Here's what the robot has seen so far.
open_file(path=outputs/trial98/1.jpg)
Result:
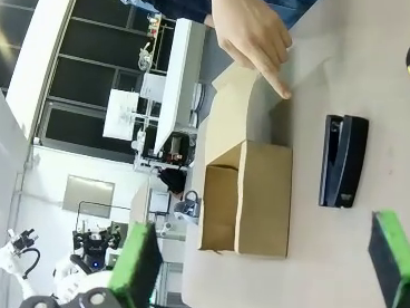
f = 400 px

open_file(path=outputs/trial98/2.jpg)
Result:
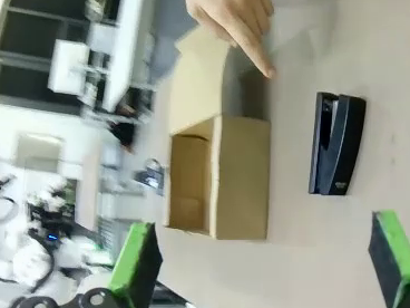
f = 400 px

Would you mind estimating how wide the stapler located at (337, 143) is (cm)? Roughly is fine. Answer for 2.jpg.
around 5 cm
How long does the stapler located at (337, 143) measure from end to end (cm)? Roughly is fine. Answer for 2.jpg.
around 11 cm
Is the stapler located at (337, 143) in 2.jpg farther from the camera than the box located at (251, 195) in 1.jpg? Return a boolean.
false
